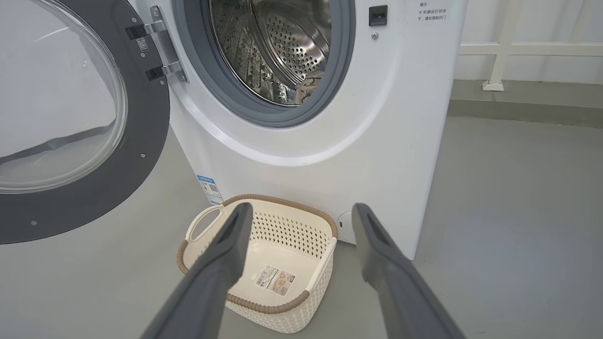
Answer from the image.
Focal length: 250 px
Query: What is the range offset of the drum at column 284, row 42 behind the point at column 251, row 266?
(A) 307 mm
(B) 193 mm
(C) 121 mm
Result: C
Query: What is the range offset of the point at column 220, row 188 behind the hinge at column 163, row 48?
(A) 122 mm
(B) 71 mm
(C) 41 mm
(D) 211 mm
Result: D
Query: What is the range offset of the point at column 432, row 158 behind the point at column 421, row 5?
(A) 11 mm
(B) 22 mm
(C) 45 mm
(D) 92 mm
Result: D
